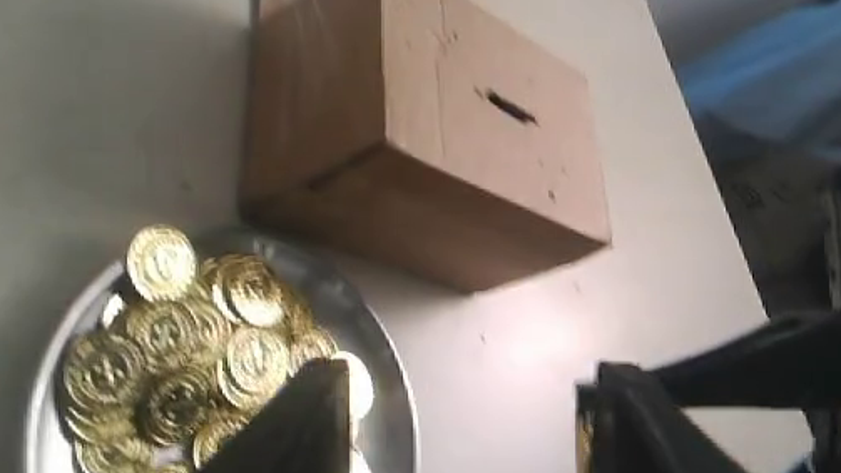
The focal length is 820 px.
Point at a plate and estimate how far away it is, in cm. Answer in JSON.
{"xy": [390, 406], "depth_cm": 44.1}
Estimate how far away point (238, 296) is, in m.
0.393
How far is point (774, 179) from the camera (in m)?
1.334
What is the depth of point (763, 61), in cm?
125.5
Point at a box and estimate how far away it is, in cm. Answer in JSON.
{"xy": [428, 106], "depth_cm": 40.2}
